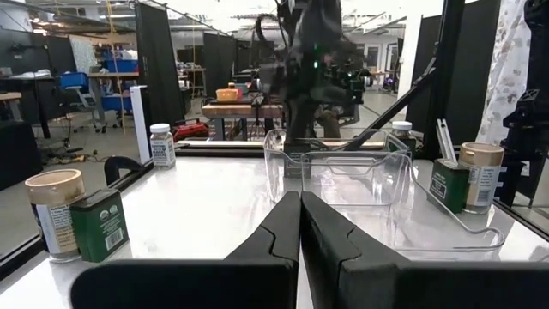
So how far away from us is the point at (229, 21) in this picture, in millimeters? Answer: Around 4102 millimeters.
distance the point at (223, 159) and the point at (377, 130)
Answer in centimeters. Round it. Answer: Somewhere around 42 centimeters.
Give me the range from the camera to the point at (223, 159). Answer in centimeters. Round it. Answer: Roughly 76 centimeters from the viewpoint.
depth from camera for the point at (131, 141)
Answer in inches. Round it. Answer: The depth is 160 inches.
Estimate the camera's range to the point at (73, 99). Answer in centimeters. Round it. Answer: About 413 centimeters.
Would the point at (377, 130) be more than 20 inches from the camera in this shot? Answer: Yes
